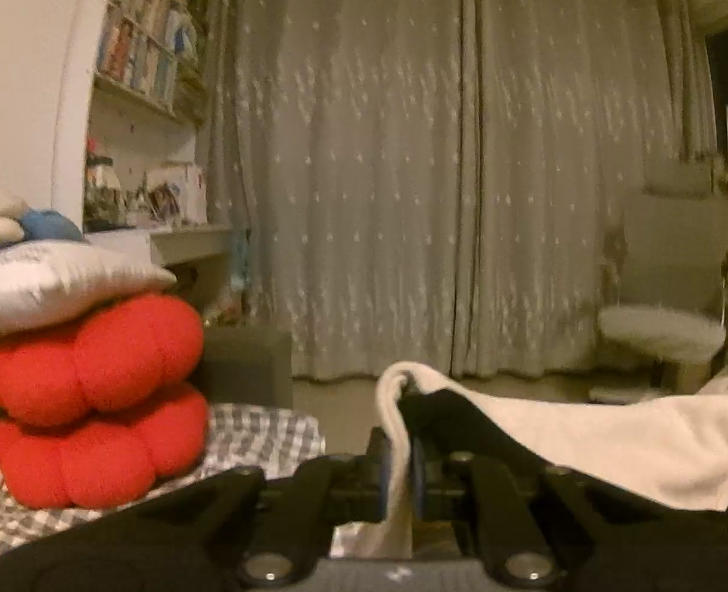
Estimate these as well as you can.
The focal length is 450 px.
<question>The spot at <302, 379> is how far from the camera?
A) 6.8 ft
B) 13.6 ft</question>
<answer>A</answer>
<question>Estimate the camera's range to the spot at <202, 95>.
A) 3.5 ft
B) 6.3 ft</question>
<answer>B</answer>
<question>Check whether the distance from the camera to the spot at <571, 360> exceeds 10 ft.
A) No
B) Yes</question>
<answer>A</answer>
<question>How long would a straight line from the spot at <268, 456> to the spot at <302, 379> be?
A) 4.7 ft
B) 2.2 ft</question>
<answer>A</answer>
